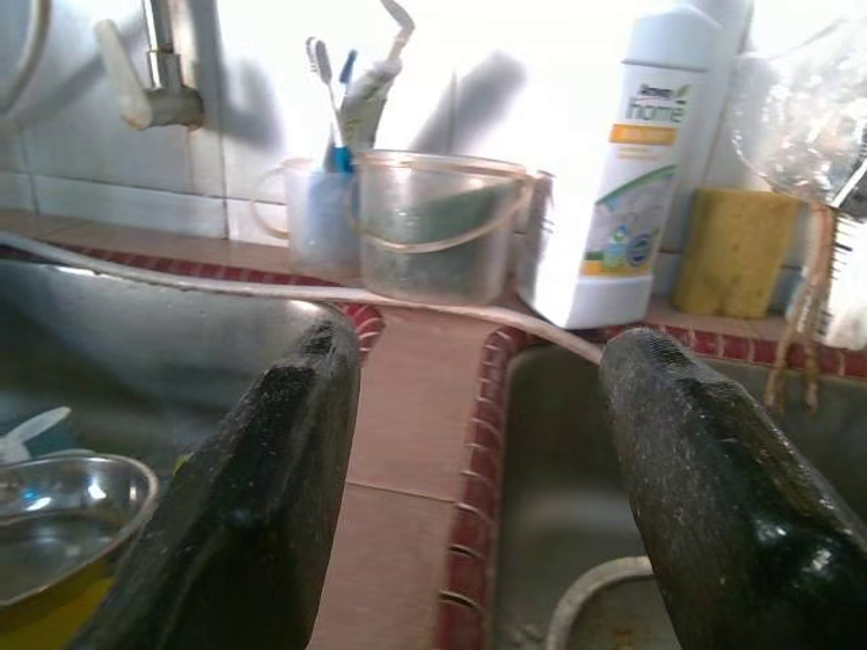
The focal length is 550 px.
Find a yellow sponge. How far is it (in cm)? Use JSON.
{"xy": [738, 226], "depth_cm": 37.1}
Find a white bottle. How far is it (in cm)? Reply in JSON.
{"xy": [585, 274], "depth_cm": 33.6}
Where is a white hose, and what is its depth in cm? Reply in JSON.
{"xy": [579, 345], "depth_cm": 34.8}
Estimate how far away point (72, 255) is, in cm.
41.1
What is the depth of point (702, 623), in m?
0.066
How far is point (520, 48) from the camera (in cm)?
38.6
